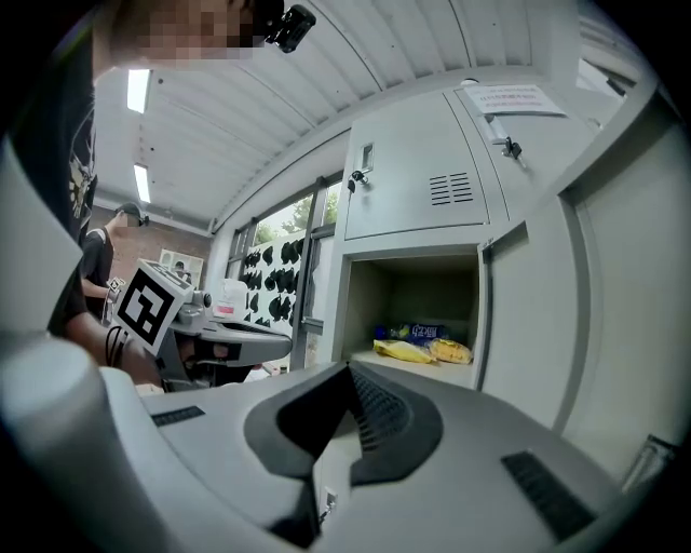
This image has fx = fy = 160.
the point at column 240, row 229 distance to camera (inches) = 119.9
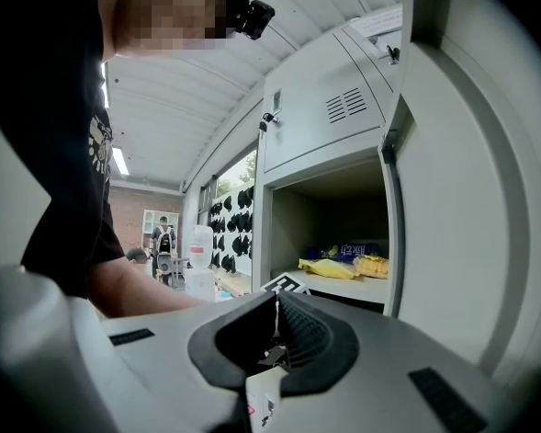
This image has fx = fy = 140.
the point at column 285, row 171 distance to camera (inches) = 11.0
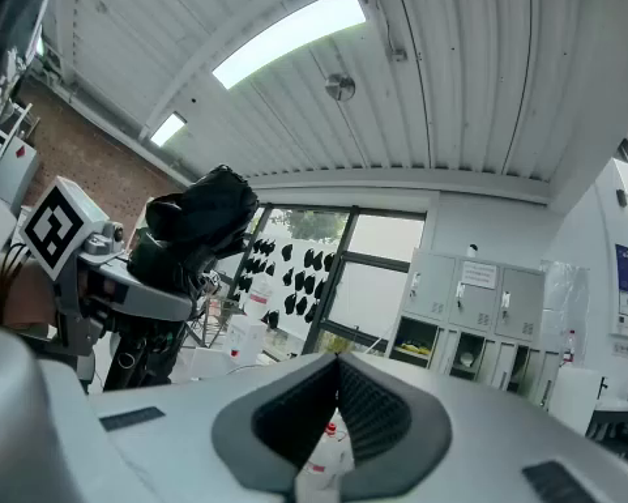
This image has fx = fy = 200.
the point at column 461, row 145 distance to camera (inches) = 54.1
